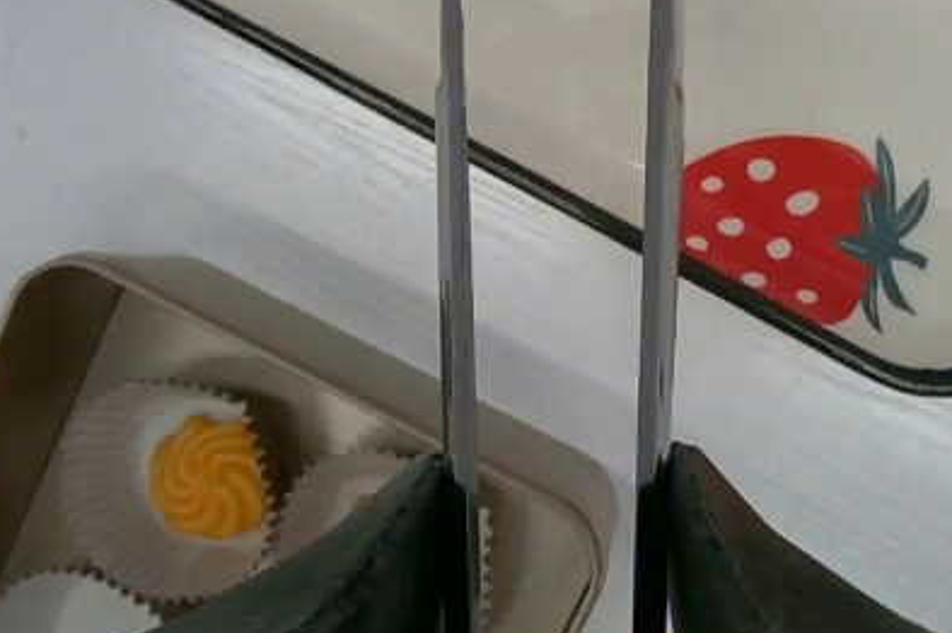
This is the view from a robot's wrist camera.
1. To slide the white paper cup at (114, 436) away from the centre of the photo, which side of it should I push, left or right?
right
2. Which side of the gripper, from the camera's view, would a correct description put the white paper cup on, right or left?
left
